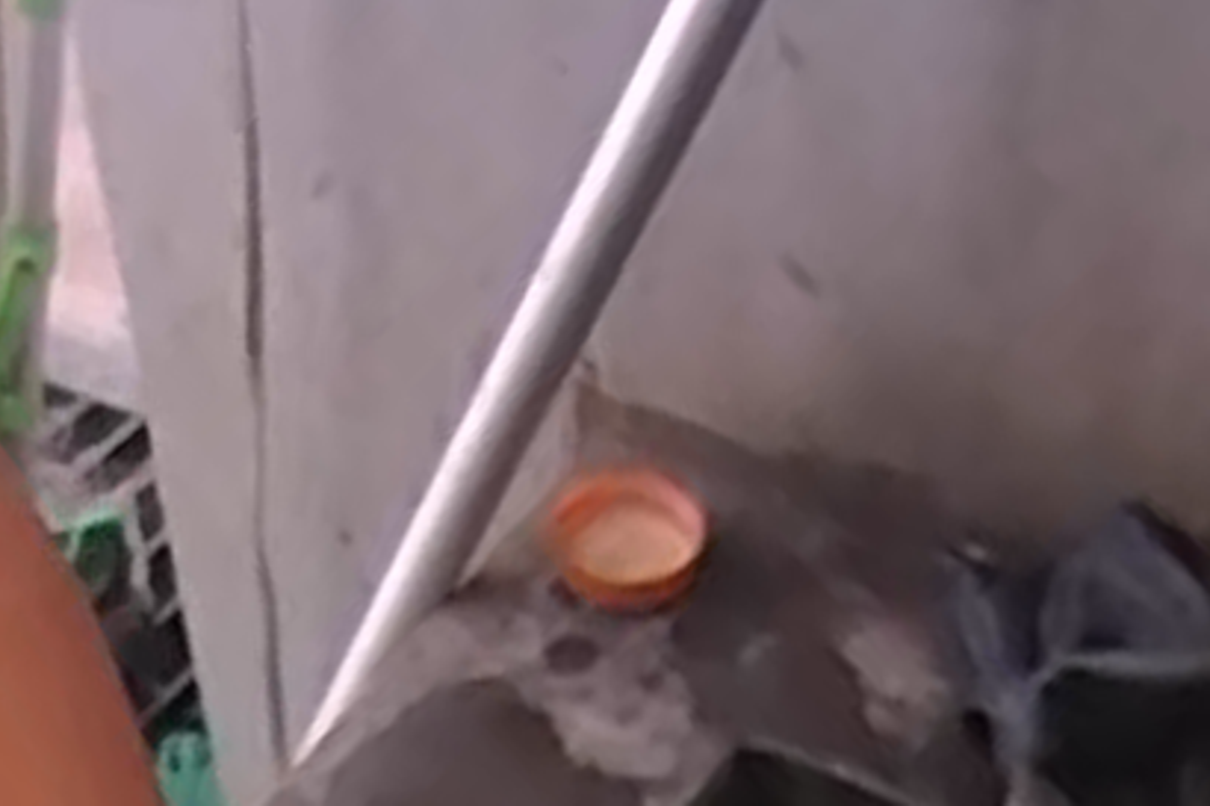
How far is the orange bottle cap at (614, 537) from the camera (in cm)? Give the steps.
Opposite edges: (540, 533), (710, 533)
True span ≈ 6.1 cm
Apparent span = 710 - 540 = 170 px
Focal length ≈ 2340 px
Depth = focal length * true span / apparent span = 2340 * 6.1 / 170 = 84.0 cm
